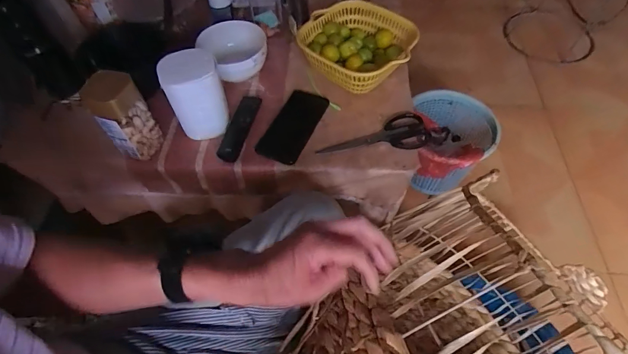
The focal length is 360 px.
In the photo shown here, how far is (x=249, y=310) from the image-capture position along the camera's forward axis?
47.8 cm

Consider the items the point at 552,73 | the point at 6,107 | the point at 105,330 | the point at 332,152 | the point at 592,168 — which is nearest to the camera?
the point at 105,330

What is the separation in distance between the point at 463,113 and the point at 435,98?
8.4 cm

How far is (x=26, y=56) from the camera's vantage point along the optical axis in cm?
63.6

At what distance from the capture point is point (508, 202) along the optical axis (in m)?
1.019

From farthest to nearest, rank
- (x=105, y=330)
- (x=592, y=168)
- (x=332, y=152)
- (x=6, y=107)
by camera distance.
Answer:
(x=592, y=168), (x=6, y=107), (x=332, y=152), (x=105, y=330)

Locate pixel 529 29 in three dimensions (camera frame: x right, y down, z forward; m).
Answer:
(0.820, -0.560, 1.384)

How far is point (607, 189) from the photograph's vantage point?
3.586 feet

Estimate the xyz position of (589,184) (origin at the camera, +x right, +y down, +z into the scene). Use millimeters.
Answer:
(837, 23, 1104)

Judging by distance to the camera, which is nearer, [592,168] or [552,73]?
[592,168]

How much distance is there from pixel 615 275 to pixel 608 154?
0.449 meters

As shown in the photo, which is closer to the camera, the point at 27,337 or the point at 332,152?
the point at 27,337

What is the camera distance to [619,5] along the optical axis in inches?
57.17

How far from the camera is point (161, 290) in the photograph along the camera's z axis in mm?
377

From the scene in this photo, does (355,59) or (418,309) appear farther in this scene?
(418,309)

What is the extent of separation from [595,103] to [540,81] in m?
0.189

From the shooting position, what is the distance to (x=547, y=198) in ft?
3.480

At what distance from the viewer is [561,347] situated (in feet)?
2.283

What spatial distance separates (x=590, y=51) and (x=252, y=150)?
1425mm

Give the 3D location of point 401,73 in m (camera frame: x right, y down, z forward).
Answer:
(0.178, -0.210, 0.740)

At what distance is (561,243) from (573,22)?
0.951m

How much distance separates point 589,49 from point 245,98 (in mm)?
1379

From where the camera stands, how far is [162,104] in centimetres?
71.4
